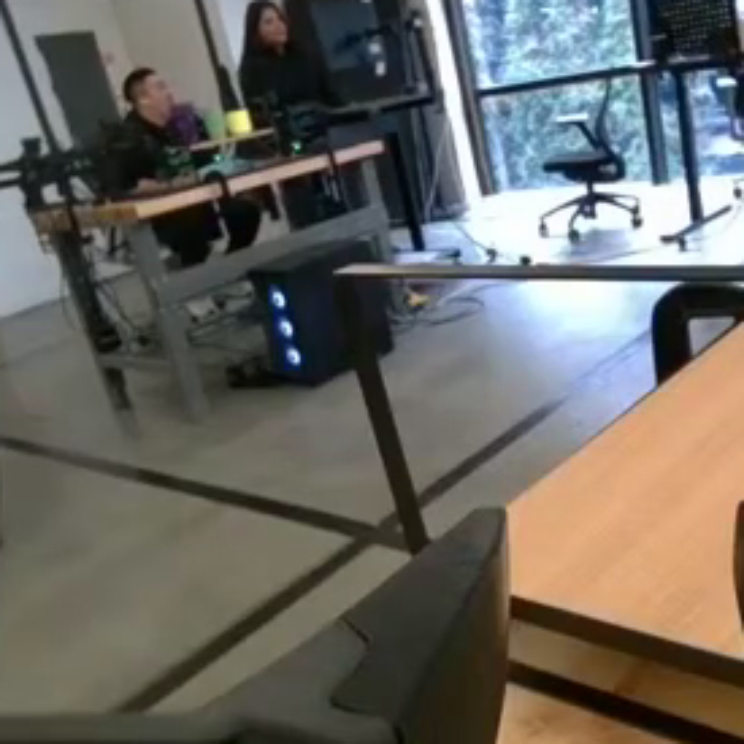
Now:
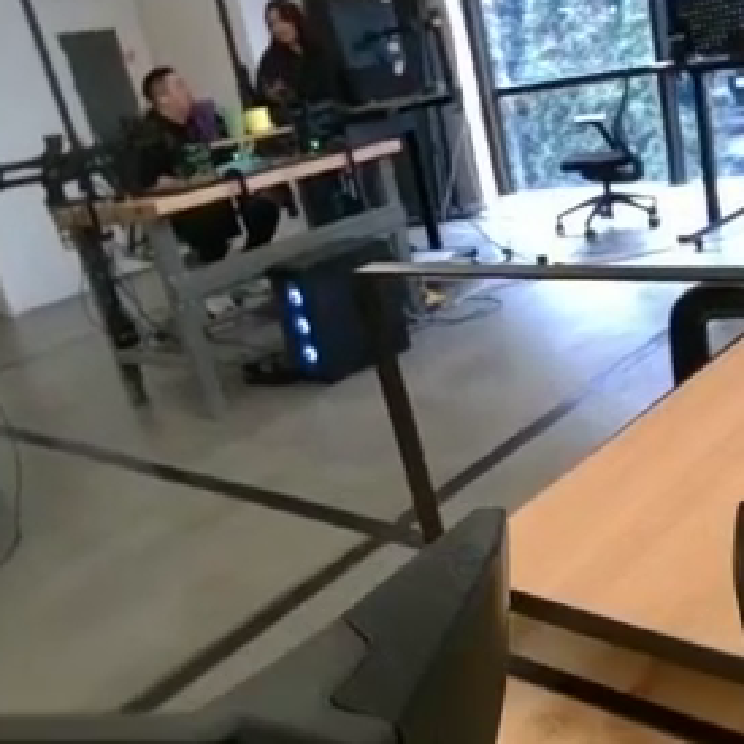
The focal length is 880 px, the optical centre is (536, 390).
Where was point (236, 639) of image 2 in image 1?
[221, 644]
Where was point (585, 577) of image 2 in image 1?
[567, 577]
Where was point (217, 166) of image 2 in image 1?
[198, 168]
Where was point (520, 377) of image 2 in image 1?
[504, 378]
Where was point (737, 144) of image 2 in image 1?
[718, 144]
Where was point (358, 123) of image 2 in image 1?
[340, 124]
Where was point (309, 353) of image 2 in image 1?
[292, 355]
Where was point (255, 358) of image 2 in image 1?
[238, 361]
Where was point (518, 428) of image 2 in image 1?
[502, 429]
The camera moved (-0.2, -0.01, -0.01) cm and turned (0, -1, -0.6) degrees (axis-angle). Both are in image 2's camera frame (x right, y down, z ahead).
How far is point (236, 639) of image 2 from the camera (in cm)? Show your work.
In image 1: (221, 644)
Lens distortion: small
Without the rotation = (221, 644) rotated by (0, 1, 0.6) degrees = (236, 639)
Shift in x = 236 - 236 = 0 px, too small to triangulate
Depth by eye ≈ 194.9 cm
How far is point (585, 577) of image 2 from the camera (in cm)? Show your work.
In image 1: (567, 577)
Lens distortion: small
Without the rotation = (567, 577) rotated by (0, 1, 0.6) degrees = (580, 578)
Shift in x = 580 - 585 = -5 px, too small to triangulate
Depth by eye ≈ 36.2 cm
